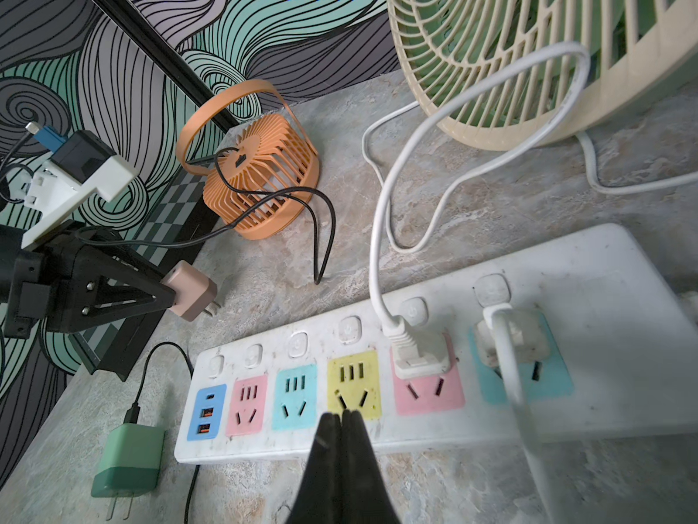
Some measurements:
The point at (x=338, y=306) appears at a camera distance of 248 millimetres.
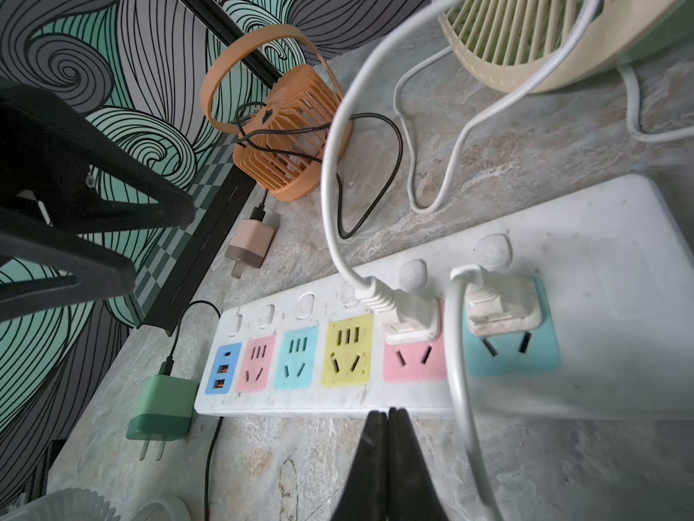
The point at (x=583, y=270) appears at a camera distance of 101 millimetres.
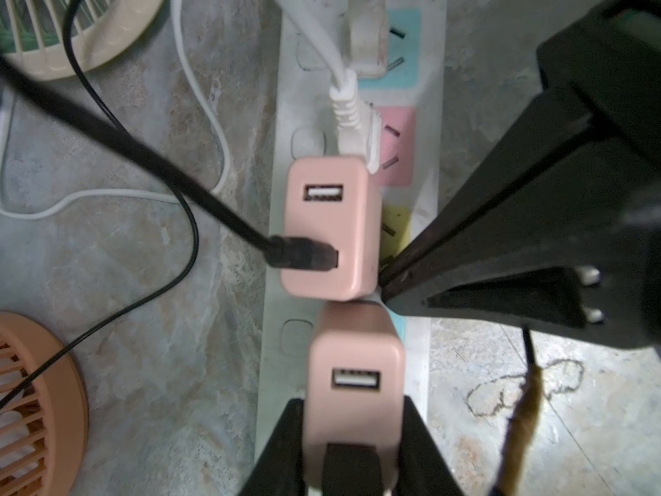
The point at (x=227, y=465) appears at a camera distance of 164 millimetres.
